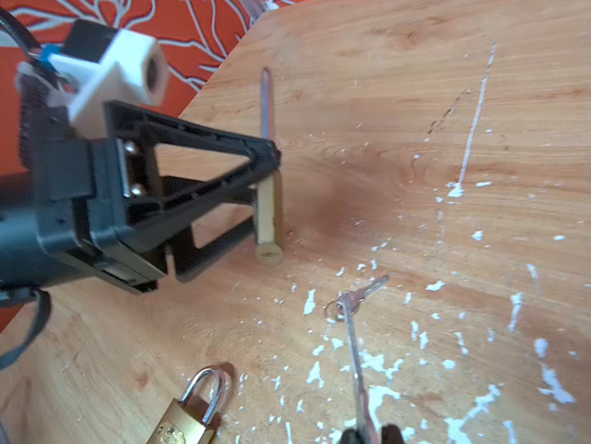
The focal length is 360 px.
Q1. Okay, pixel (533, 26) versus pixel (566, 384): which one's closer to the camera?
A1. Pixel (566, 384).

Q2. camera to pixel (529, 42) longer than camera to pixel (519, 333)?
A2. Yes.

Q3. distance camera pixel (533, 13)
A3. 32.1 centimeters.

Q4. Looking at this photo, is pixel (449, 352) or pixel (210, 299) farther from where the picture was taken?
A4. Pixel (210, 299).

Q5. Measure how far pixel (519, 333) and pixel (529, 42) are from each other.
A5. 26.2 centimeters.

